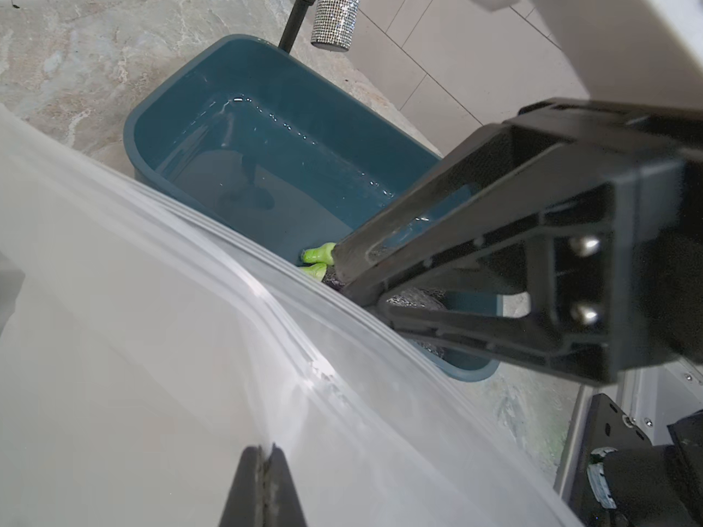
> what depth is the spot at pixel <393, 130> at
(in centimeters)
43.1 cm
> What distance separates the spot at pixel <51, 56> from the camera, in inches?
11.9 in
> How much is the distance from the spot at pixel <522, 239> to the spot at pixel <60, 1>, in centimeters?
50.8 cm
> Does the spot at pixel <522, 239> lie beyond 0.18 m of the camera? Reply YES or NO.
NO
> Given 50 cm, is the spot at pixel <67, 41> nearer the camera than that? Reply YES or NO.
YES
